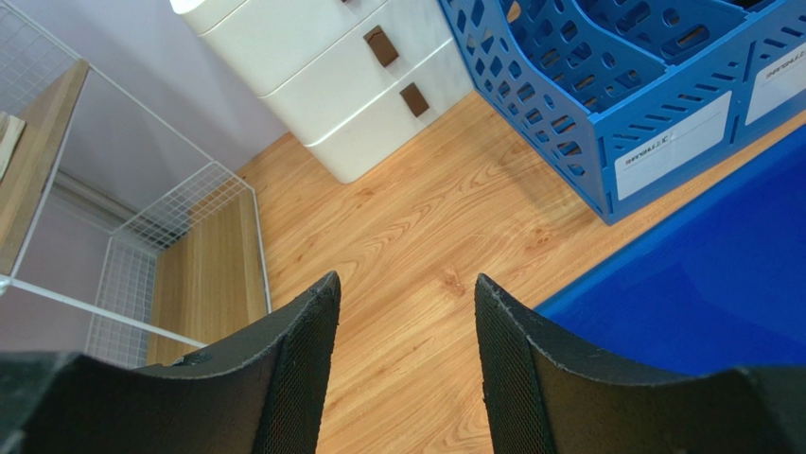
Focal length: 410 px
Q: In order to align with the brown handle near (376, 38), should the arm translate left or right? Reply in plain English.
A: In this image, the brown handle near (376, 38) sits on the gripper's left.
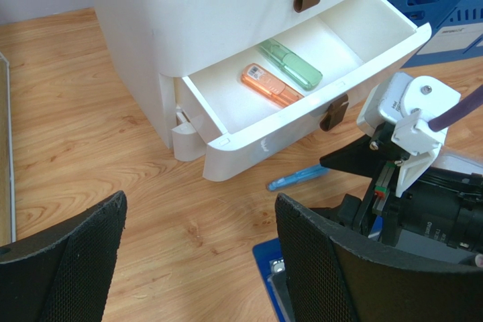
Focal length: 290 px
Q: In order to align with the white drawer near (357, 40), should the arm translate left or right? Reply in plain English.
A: In this image, the white drawer near (357, 40) sits on the gripper's right.
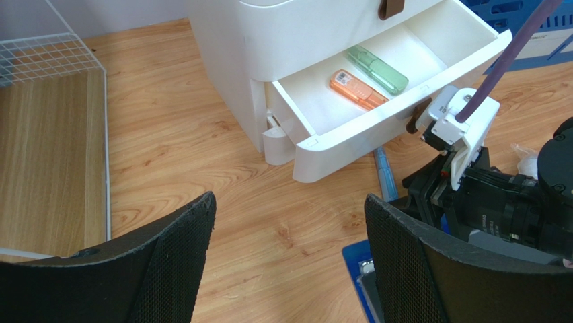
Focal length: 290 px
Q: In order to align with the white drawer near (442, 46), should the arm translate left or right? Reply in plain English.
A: In this image, the white drawer near (442, 46) sits on the gripper's right.
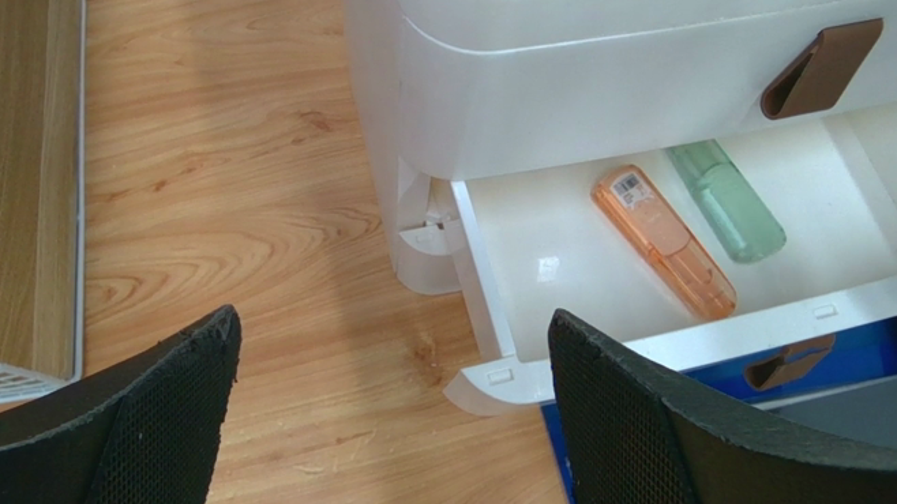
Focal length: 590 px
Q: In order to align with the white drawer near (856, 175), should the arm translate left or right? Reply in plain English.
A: In this image, the white drawer near (856, 175) sits on the gripper's right.
